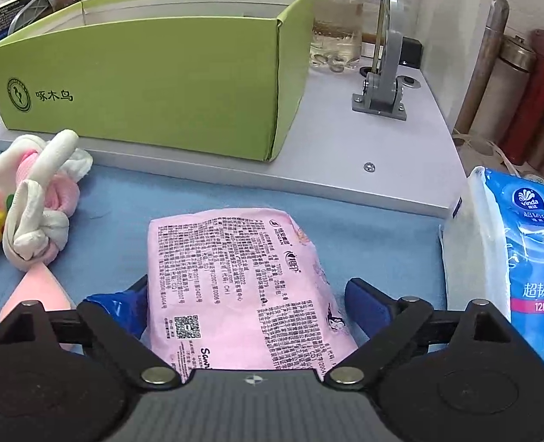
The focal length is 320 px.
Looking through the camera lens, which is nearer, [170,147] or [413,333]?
[413,333]

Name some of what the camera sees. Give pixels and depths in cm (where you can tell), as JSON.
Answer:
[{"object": "pink sponge", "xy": [38, 292], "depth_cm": 12.8}, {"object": "knotted white-pink sock", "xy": [38, 197], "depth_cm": 12.9}, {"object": "blue tissue pack", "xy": [534, 266]}, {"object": "green box", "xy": [154, 85], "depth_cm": 17.0}, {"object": "pink soft packet", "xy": [232, 287], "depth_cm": 11.6}]

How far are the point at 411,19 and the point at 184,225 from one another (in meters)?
0.409

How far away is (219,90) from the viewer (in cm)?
16.5

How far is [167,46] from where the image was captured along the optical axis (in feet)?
0.490

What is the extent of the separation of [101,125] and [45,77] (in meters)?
0.063

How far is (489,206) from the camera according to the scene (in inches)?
4.76

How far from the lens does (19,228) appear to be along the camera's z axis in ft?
0.418

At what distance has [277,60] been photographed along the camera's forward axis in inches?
5.71

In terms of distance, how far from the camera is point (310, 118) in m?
0.238

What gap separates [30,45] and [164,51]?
12.1 centimetres

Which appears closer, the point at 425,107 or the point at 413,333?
the point at 413,333

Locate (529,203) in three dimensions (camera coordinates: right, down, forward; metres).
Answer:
(0.128, -0.006, 0.121)

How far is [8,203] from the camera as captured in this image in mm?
150

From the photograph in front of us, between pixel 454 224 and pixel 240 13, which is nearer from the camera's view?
pixel 454 224

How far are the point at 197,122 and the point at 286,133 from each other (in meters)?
0.063

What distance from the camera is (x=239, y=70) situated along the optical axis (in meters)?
0.153

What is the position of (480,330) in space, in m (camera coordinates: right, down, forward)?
(0.061, 0.033, 0.076)
